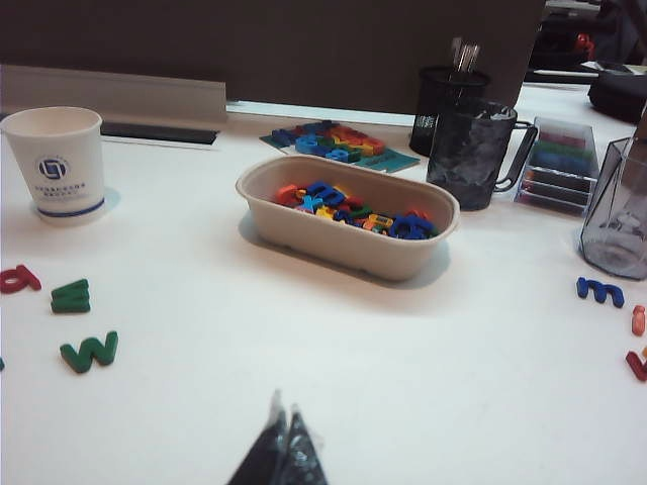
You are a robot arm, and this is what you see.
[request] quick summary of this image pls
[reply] A white table holds a beige container of colorful plastic letters, with more letters scattered around it, a paper cup on the left, and a dark mug, a pen holder and clear containers toward the right.
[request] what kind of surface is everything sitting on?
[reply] Everything sits on a smooth white tabletop.
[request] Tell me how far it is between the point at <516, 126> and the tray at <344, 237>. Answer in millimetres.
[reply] 240 millimetres
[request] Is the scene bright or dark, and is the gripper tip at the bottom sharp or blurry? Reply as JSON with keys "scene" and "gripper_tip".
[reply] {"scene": "bright", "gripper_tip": "blurry"}
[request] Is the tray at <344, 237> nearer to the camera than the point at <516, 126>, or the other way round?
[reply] The tray at <344, 237>
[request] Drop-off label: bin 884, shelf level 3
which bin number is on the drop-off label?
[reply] The drop-off label says bin 884.
